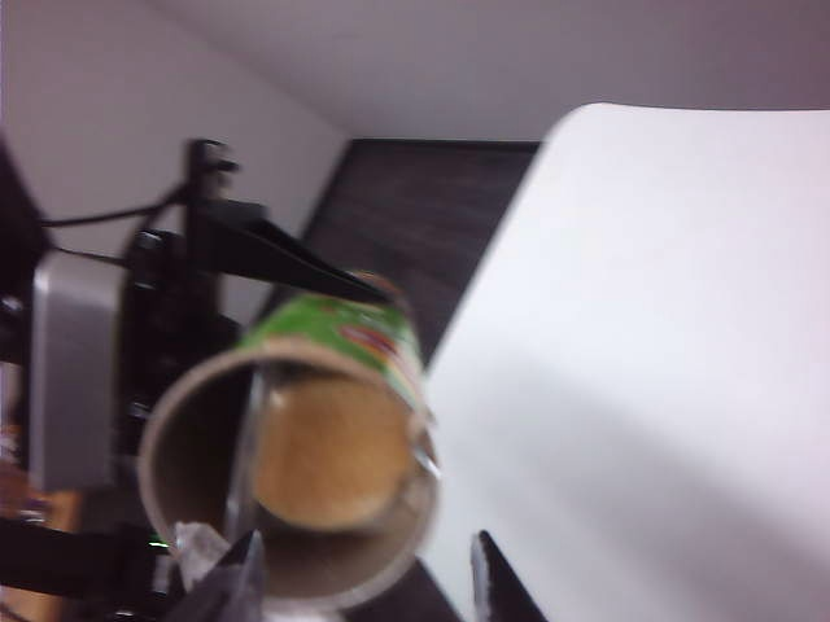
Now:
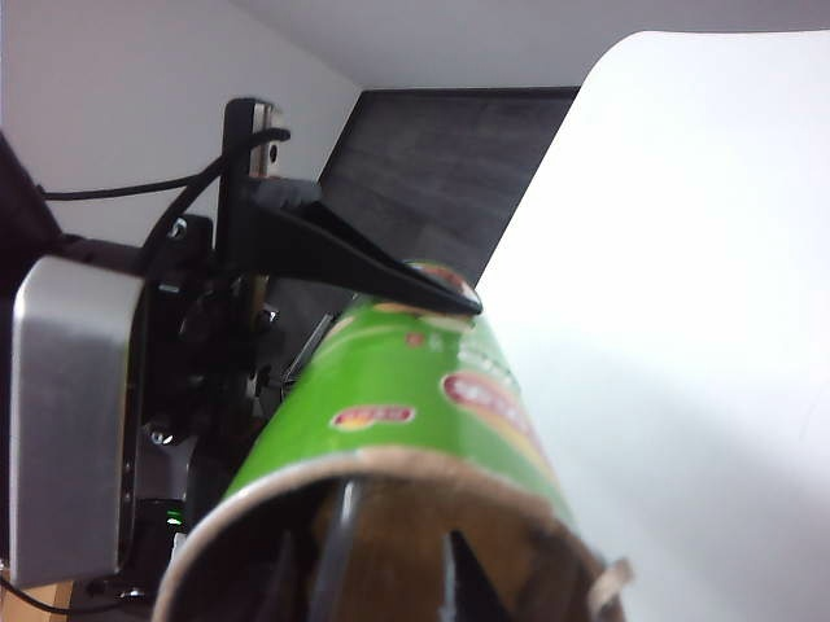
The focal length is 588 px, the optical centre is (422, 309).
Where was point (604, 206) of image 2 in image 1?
[563, 252]
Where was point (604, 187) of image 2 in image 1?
[563, 235]
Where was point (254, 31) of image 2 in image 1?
[248, 83]
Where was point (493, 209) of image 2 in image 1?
[474, 254]
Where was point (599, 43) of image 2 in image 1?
[572, 102]
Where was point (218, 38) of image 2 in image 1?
[213, 88]
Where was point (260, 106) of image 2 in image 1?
moved
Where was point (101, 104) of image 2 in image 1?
[96, 147]
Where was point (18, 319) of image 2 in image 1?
moved
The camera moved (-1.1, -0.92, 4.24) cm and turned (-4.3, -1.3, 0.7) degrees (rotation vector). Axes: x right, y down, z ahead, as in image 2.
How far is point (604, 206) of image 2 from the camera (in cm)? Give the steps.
Match in image 1: (563, 252)
Lens distortion: small
With the camera's turn undone = (563, 252) rotated by (4.3, 1.3, -0.7) degrees = (578, 205)
Disparity in x = 578 − 604 = -26 px
Pixels from centre = 578 − 422 = 156 px
Depth = (focal length × move right − pixels from centre × move ahead) ÷ disparity = (588 × (-1.1) − 156 × 4.24) ÷ (-26) = (-646.8 − 661.44) ÷ (-26) = -1308.24 ÷ (-26) = 50.3 cm
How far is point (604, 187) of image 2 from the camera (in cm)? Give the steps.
Match in image 1: (563, 235)
Lens distortion: small
With the camera's turn undone = (563, 235) rotated by (4.3, 1.3, -0.7) degrees = (578, 187)
Disparity in x = 578 − 604 = -26 px
Pixels from centre = 578 − 422 = 156 px
Depth = (focal length × move right − pixels from centre × move ahead) ÷ disparity = (588 × (-1.1) − 156 × 4.24) ÷ (-26) = (-646.8 − 661.44) ÷ (-26) = -1308.24 ÷ (-26) = 50.3 cm
